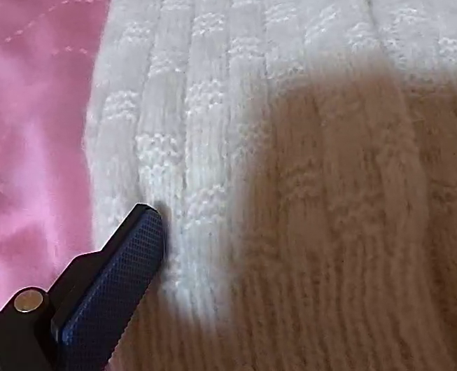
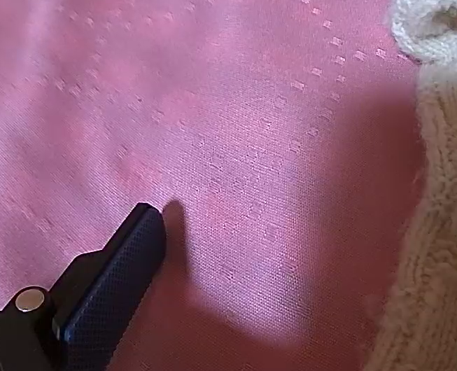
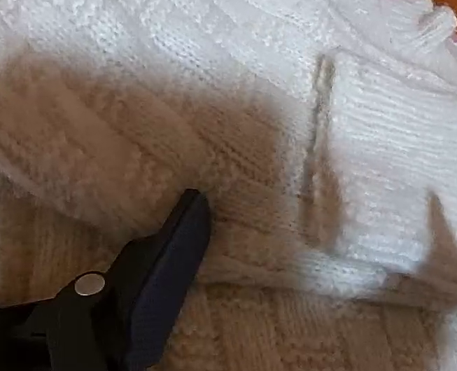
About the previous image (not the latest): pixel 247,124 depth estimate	13 cm.
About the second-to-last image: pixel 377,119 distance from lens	12 cm.
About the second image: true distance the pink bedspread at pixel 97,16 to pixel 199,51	6 cm.
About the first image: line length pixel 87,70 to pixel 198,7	5 cm.
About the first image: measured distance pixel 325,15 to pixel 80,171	10 cm.
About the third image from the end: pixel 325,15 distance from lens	14 cm.
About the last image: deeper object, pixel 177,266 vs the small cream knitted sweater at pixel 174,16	The small cream knitted sweater at pixel 174,16.
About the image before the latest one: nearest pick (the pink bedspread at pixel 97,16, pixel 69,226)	Pixel 69,226.
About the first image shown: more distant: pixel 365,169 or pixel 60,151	Pixel 60,151.
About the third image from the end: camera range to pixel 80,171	14 cm.
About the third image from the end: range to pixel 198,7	16 cm.
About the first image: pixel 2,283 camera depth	13 cm.
